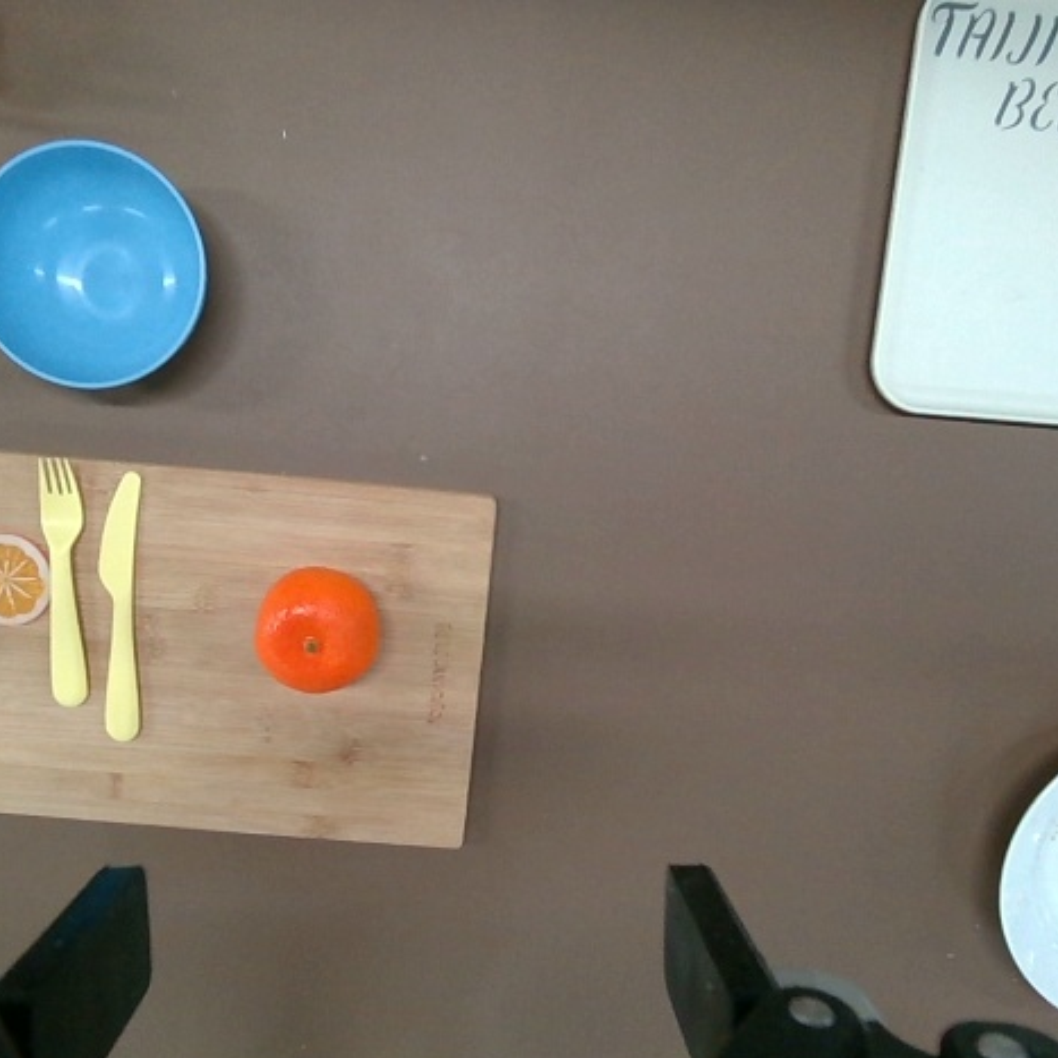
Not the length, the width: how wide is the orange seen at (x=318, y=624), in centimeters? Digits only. 7.2
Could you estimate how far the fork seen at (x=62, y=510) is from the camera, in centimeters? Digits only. 54.4
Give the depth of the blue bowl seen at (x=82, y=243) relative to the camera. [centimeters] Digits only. 52.9
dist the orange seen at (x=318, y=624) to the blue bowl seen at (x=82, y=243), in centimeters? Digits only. 27.3
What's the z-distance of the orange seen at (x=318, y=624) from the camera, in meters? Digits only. 0.507
